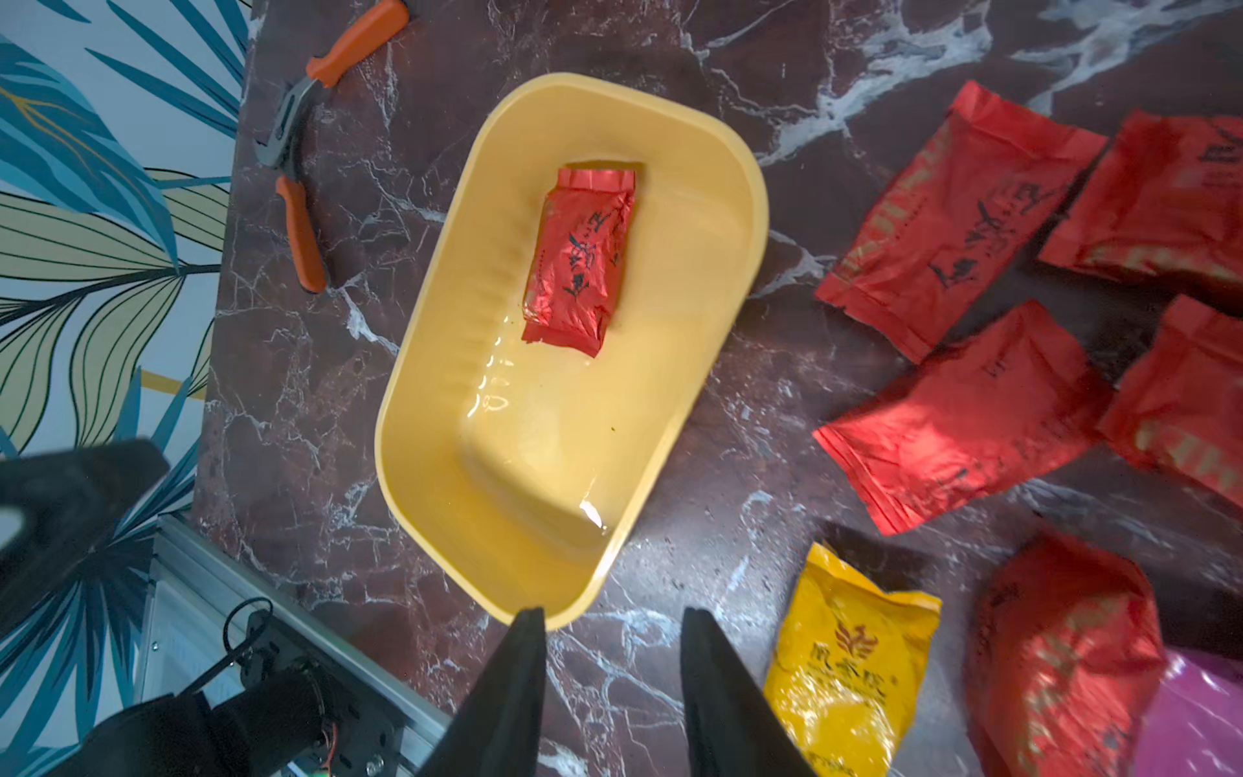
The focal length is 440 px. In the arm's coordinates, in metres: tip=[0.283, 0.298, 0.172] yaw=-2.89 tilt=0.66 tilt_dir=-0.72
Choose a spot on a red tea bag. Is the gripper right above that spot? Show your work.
Red tea bag: at (576, 268)
Where the gripper would land: (730, 500)
Offset right in the image ≈ -0.076 m
Offset up in the image ≈ 0.120 m
Image right, in the arm's axes = (cos(yaw), sin(yaw)) = (cos(-2.89), sin(-2.89)) = (-0.969, -0.249)
Image up, in the arm's axes = (-sin(yaw), cos(yaw)) = (0.249, -0.969)
Move = offset right × image right + offset up × image up = -0.076 × (-0.969, -0.249) + 0.120 × (0.249, -0.969) = (0.104, -0.097) m
Target = tip + move = (0.283, 0.298) + (0.104, -0.097) = (0.387, 0.201) m
Distance to move = √(0.104² + (-0.097)²) = 0.142 m
Lined up (within 0.02 m)? 0.142 ≥ 0.02, so no
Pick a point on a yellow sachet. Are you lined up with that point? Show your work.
Yellow sachet: at (856, 632)
Where the gripper would land: (730, 500)
Offset right in the image ≈ 0.058 m
Offset up in the image ≈ -0.045 m
Image right, in the arm's axes = (cos(yaw), sin(yaw)) = (cos(-2.89), sin(-2.89)) = (-0.969, -0.249)
Image up, in the arm's axes = (-sin(yaw), cos(yaw)) = (0.249, -0.969)
Move = offset right × image right + offset up × image up = 0.058 × (-0.969, -0.249) + (-0.045) × (0.249, -0.969) = (-0.067, 0.029) m
Target = tip + move = (0.283, 0.298) + (-0.067, 0.029) = (0.216, 0.327) m
Distance to move = √((-0.067)² + 0.029²) = 0.073 m
Lined up (within 0.02 m)? 0.073 ≥ 0.02, so no
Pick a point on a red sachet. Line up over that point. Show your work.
Red sachet: at (960, 212)
Where the gripper would land: (730, 500)
Offset right in the image ≈ 0.098 m
Offset up in the image ≈ 0.119 m
Image right, in the arm's axes = (cos(yaw), sin(yaw)) = (cos(-2.89), sin(-2.89)) = (-0.969, -0.249)
Image up, in the arm's axes = (-sin(yaw), cos(yaw)) = (0.249, -0.969)
Move = offset right × image right + offset up × image up = 0.098 × (-0.969, -0.249) + 0.119 × (0.249, -0.969) = (-0.065, -0.140) m
Target = tip + move = (0.283, 0.298) + (-0.065, -0.140) = (0.218, 0.158) m
Distance to move = √((-0.065)² + (-0.140)²) = 0.154 m
Lined up before moving (within 0.02 m)? 0.154 ≥ 0.02, so no
